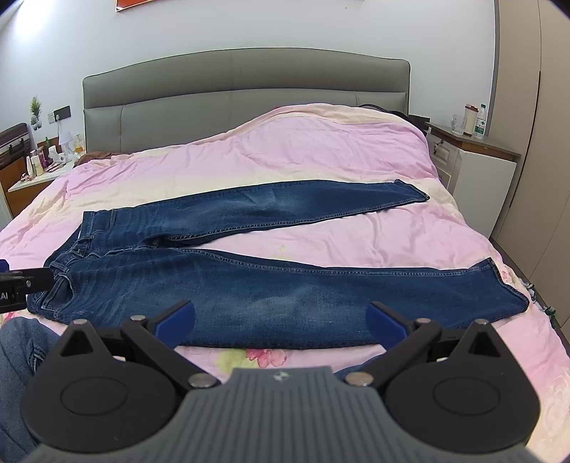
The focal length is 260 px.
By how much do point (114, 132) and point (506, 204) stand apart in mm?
2484

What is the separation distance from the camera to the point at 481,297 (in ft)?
1.45

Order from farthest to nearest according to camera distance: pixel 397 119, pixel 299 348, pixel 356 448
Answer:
pixel 397 119 → pixel 299 348 → pixel 356 448

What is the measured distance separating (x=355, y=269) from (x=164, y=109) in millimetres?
1188

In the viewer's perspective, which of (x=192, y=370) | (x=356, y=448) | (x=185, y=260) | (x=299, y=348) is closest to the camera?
(x=356, y=448)

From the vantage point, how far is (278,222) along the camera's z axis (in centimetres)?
65.6

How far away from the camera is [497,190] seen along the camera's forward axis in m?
1.26

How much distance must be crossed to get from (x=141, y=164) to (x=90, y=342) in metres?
1.06

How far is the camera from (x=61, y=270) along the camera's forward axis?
0.43 metres

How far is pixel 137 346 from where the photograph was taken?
0.07 meters

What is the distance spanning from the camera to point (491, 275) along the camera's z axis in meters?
0.48

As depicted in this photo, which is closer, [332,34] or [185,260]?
[185,260]

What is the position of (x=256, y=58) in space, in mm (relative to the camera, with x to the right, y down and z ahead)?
(-121, -885, 1068)

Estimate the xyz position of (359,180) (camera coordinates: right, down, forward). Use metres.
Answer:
(0.265, -0.202, 0.857)

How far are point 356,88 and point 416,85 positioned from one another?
1.460ft

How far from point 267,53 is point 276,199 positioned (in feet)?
2.83

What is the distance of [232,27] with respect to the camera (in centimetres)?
103.6

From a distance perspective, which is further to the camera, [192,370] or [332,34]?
[332,34]

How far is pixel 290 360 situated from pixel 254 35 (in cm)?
143.0

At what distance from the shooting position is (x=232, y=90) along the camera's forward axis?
112.8 centimetres

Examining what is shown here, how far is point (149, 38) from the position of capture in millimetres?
1012

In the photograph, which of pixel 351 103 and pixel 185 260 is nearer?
pixel 185 260

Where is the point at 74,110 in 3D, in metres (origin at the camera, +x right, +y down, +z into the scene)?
(-1.323, -0.834, 1.162)
